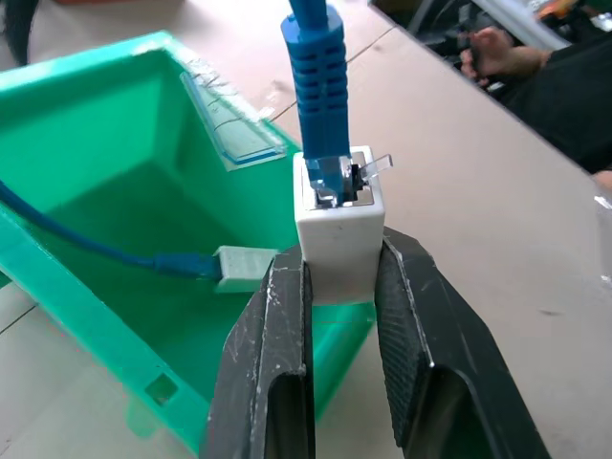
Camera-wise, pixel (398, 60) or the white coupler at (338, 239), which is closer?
white coupler at (338, 239)
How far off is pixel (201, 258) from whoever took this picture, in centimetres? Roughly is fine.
18
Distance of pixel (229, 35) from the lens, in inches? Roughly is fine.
14
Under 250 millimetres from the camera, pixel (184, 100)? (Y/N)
Y
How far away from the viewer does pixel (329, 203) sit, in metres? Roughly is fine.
0.08
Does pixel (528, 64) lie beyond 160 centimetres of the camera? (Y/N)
N
